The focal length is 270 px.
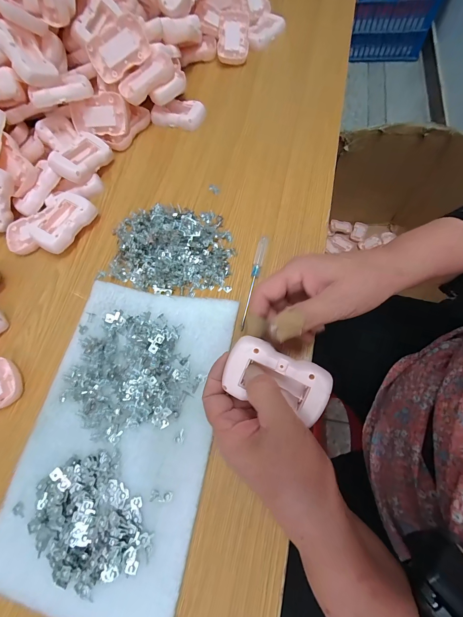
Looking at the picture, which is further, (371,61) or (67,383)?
(371,61)

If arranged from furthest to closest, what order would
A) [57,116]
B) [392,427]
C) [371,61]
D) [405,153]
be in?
1. [371,61]
2. [405,153]
3. [57,116]
4. [392,427]

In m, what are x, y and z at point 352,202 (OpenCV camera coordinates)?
(0.443, -0.389, 0.997)

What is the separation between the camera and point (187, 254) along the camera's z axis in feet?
1.111

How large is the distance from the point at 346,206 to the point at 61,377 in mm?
1052

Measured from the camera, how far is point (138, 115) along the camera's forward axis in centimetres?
45.5

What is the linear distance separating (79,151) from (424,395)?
55.9 cm

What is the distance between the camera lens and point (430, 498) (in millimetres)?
261

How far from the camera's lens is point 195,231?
1.137 feet

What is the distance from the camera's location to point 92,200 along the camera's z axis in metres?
0.414

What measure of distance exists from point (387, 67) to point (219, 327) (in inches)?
79.10

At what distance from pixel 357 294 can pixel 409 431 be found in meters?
0.181

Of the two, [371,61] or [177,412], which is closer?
[177,412]

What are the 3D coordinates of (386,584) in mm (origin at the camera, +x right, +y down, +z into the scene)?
(99, 176, 173)

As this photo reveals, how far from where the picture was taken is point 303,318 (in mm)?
215

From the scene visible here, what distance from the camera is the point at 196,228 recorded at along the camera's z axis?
0.352m

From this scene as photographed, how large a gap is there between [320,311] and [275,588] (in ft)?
0.761

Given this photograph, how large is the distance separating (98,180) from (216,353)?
1.083 feet

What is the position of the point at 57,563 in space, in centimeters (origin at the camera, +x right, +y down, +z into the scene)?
(-15.3, 22.5, 23.9)

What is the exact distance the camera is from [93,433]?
0.275m

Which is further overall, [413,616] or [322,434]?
[322,434]

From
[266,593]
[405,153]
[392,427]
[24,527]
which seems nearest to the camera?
[266,593]

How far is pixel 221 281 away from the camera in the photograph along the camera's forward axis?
1.092 feet
